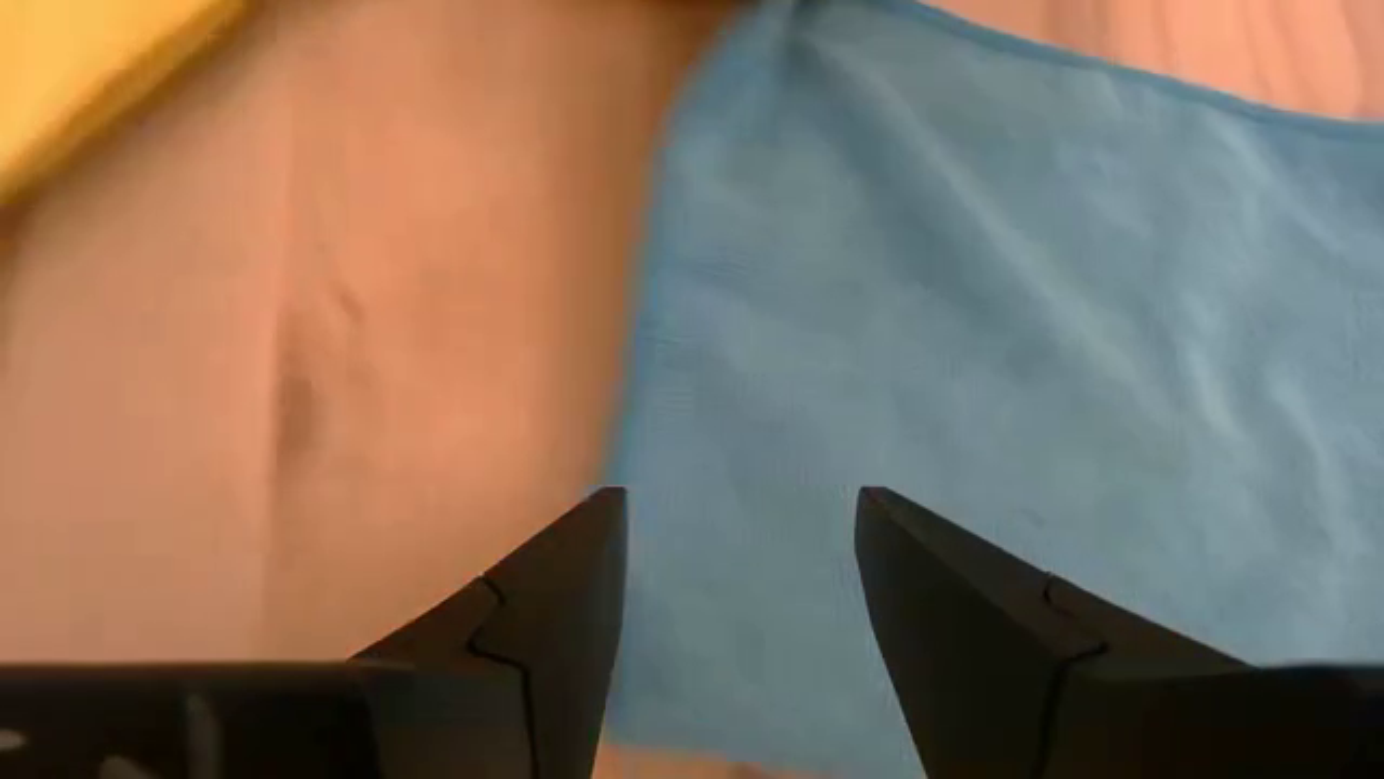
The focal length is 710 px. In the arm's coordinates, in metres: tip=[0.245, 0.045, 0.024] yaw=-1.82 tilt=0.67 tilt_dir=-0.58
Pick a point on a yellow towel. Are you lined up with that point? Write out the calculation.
Yellow towel: pixel (89, 50)
Where the gripper would land if it went straight down: (684, 534)
Gap right in the picture ≈ -0.122 m
Gap up in the picture ≈ 0.087 m
Picture right, in the arm's axes = (cos(yaw), sin(yaw)) = (cos(-1.82), sin(-1.82)) = (-0.247, -0.969)
Picture up, in the arm's axes = (-sin(yaw), cos(yaw)) = (0.969, -0.247)
Move = gap right × picture right + gap up × picture up = -0.122 × (-0.247, -0.969) + 0.087 × (0.969, -0.247) = (0.114, 0.097) m
New position = tip + move = (0.245, 0.045) + (0.114, 0.097) = (0.359, 0.142) m
Length of the move = √(0.114² + 0.097²) = 0.150 m
Lined up (within 0.02 m)? 0.150 ≥ 0.02, so no
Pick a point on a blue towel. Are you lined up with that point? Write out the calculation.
Blue towel: pixel (1010, 304)
Where the gripper would land if it went straight down: (684, 534)
Gap right in the picture ≈ 0.092 m
Gap up in the picture ≈ 0.065 m
Picture right, in the arm's axes = (cos(yaw), sin(yaw)) = (cos(-1.82), sin(-1.82)) = (-0.247, -0.969)
Picture up, in the arm's axes = (-sin(yaw), cos(yaw)) = (0.969, -0.247)
Move = gap right × picture right + gap up × picture up = 0.092 × (-0.247, -0.969) + 0.065 × (0.969, -0.247) = (0.040, -0.105) m
New position = tip + move = (0.245, 0.045) + (0.040, -0.105) = (0.285, -0.060) m
Length of the move = √(0.040² + (-0.105)²) = 0.112 m
Lined up (within 0.02 m)? 0.112 ≥ 0.02, so no
